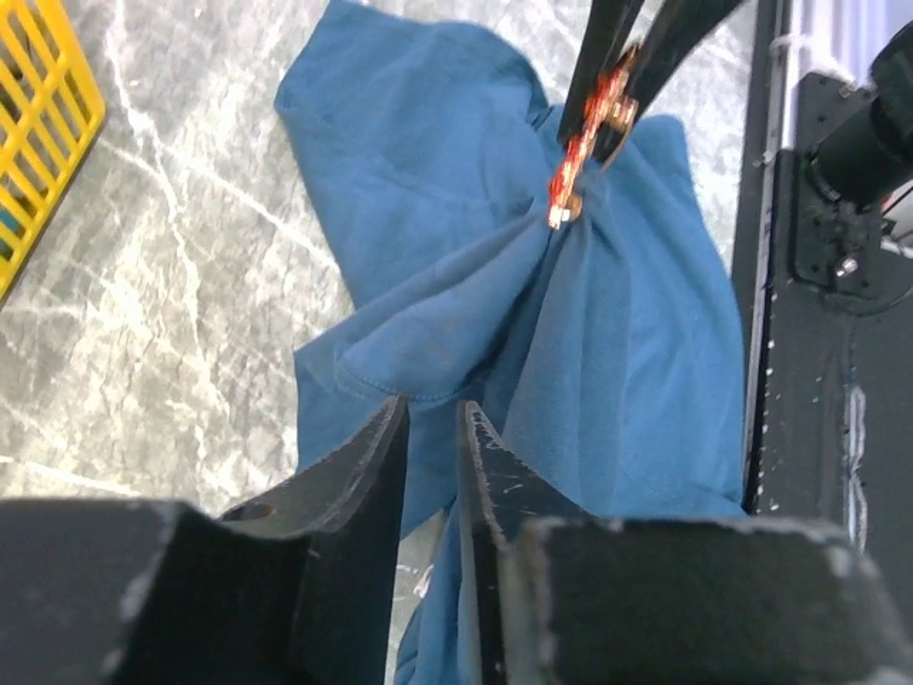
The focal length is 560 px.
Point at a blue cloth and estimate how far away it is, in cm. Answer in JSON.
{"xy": [461, 122], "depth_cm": 40.5}
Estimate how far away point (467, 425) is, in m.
0.12
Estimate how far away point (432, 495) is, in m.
0.30
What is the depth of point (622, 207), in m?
0.40
